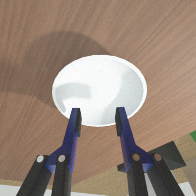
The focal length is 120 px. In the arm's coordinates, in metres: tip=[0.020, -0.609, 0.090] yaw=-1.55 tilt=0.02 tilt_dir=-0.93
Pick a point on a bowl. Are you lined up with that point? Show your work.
Bowl: at (99, 88)
Where the gripper would land: (97, 99)
Error right in the picture ≈ 0.002 m
Error up in the picture ≈ 0.016 m
Picture right, in the arm's axes = (cos(yaw), sin(yaw)) = (cos(-1.55), sin(-1.55)) = (0.021, -1.000)
Picture up, in the arm's axes = (-sin(yaw), cos(yaw)) = (1.000, 0.021)
Move = error right × picture right + error up × picture up = 0.002 × (0.021, -1.000) + 0.016 × (1.000, 0.021) = (0.016, -0.002) m
Goal = tip + move = (0.020, -0.609) + (0.016, -0.002) = (0.036, -0.611) m
Length of the move = √(0.016² + (-0.002)²) = 0.016 m
Lined up (within 0.02 m)? 0.016 < 0.02, so yes
